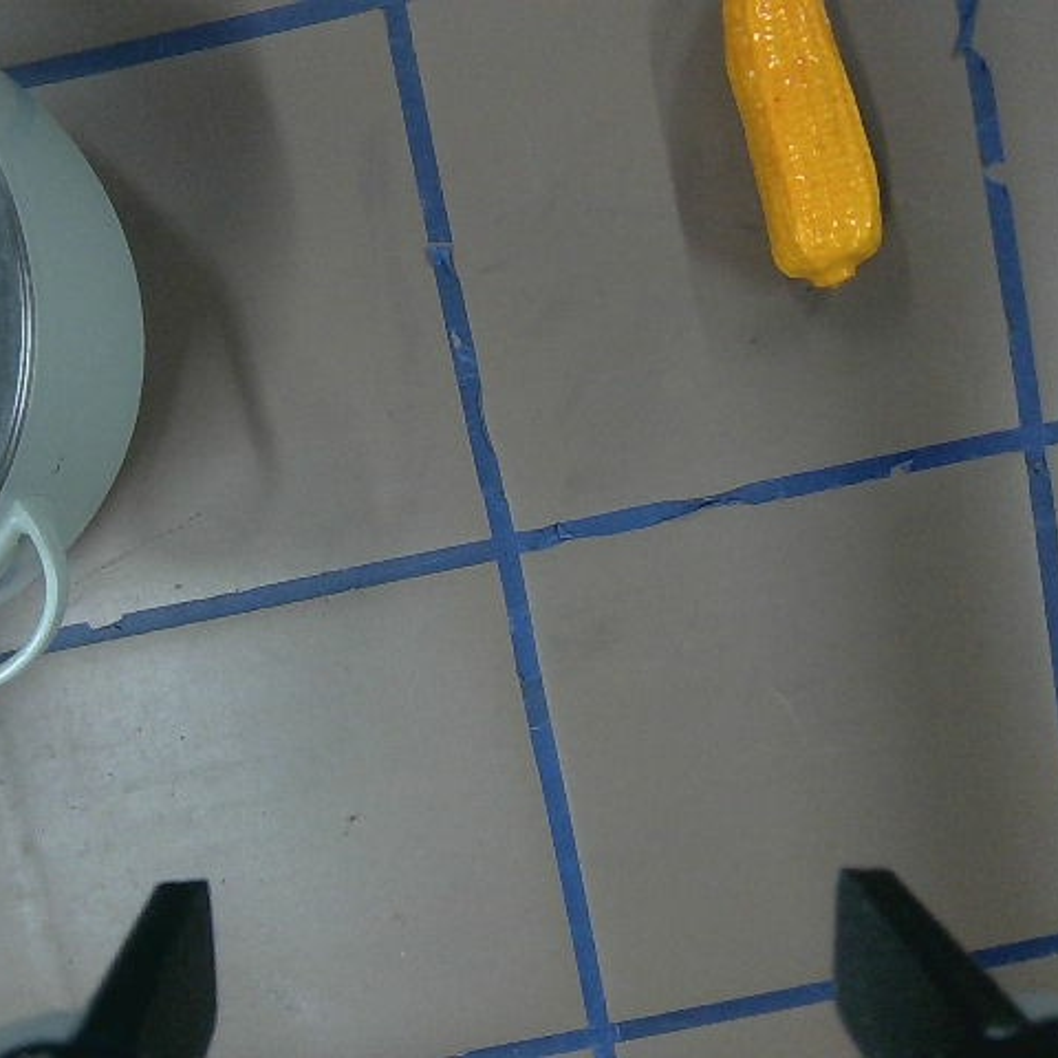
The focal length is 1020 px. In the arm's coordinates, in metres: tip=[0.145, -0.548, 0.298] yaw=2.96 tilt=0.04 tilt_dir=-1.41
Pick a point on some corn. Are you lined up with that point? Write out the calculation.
Corn: at (799, 137)
Where the gripper would land: (479, 619)
Offset right in the picture ≈ 0.127 m
Offset up in the picture ≈ 0.193 m
Picture right, in the arm's axes = (cos(yaw), sin(yaw)) = (cos(2.96), sin(2.96)) = (-0.984, 0.181)
Picture up, in the arm's axes = (-sin(yaw), cos(yaw)) = (-0.181, -0.984)
Move = offset right × picture right + offset up × picture up = 0.127 × (-0.984, 0.181) + 0.193 × (-0.181, -0.984) = (-0.160, -0.167) m
Goal = tip + move = (0.145, -0.548) + (-0.160, -0.167) = (-0.015, -0.715) m
Length of the move = √((-0.160)² + (-0.167)²) = 0.231 m
Lined up (within 0.02 m)? 0.231 ≥ 0.02, so no
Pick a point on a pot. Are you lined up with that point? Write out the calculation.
Pot: at (95, 329)
Where the gripper would land: (479, 619)
Offset right in the picture ≈ -0.128 m
Offset up in the picture ≈ 0.117 m
Picture right, in the arm's axes = (cos(yaw), sin(yaw)) = (cos(2.96), sin(2.96)) = (-0.984, 0.181)
Picture up, in the arm's axes = (-sin(yaw), cos(yaw)) = (-0.181, -0.984)
Move = offset right × picture right + offset up × picture up = -0.128 × (-0.984, 0.181) + 0.117 × (-0.181, -0.984) = (0.105, -0.138) m
Goal = tip + move = (0.145, -0.548) + (0.105, -0.138) = (0.250, -0.686) m
Length of the move = √(0.105² + (-0.138)²) = 0.173 m
Lined up (within 0.02 m)? 0.173 ≥ 0.02, so no
